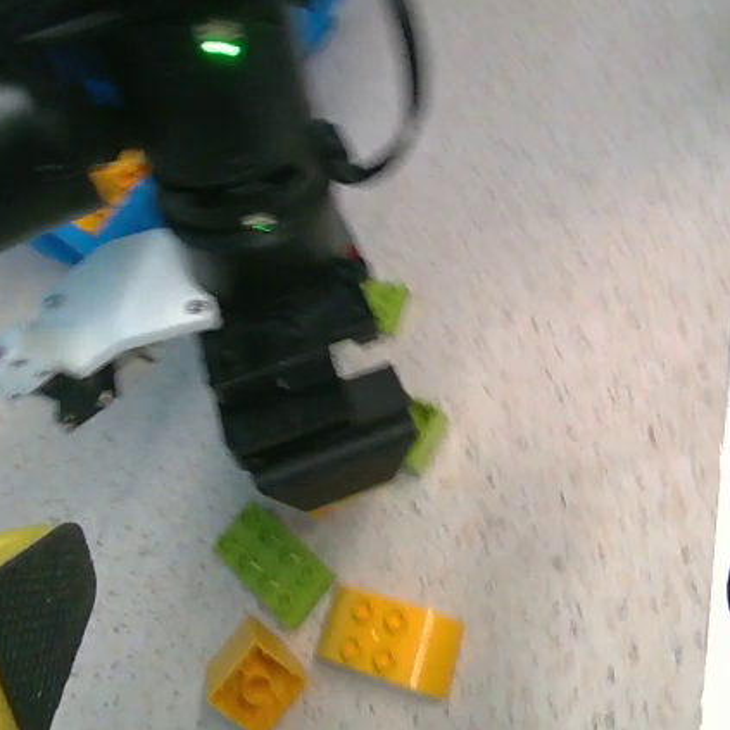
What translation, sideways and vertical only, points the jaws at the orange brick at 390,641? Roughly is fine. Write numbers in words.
eight millimetres to the left, one hundred seventy-nine millimetres down
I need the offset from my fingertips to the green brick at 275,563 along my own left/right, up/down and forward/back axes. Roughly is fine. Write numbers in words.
sixty-six millimetres to the left, one hundred eighty-four millimetres down, one hundred sixty-nine millimetres forward
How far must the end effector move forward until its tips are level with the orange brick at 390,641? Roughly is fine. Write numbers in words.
one hundred twenty-three millimetres
